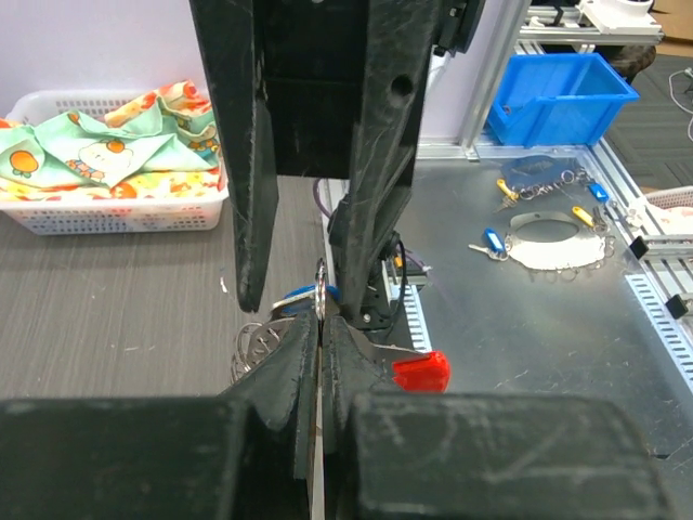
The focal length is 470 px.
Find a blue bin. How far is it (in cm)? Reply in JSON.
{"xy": [556, 118], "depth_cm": 85.5}
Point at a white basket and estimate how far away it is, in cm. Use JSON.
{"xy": [116, 216], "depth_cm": 67.1}
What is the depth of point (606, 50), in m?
1.255
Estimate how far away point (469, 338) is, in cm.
64.0
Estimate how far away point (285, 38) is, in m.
0.169
